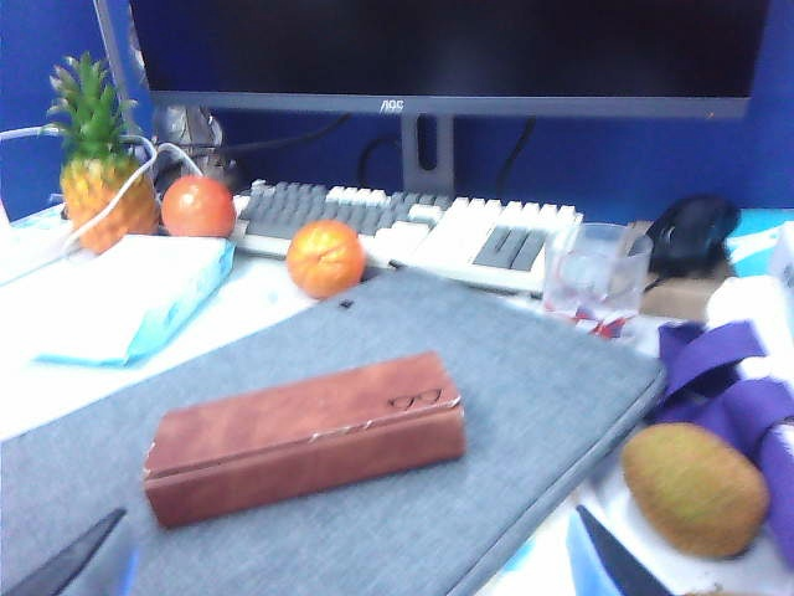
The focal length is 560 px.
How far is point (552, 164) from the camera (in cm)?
64.6
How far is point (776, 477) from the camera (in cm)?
27.6
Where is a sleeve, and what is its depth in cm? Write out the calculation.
Location: (521, 409)
Endpoints: (21, 433), (627, 433)
Apparent size = 627 - 21 = 606 px
Physical size ≈ 37.6 cm
Distance from the camera = focal length * physical size / apparent size = 560 * 37.6 / 606 = 34.7 cm
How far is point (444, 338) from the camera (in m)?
0.418
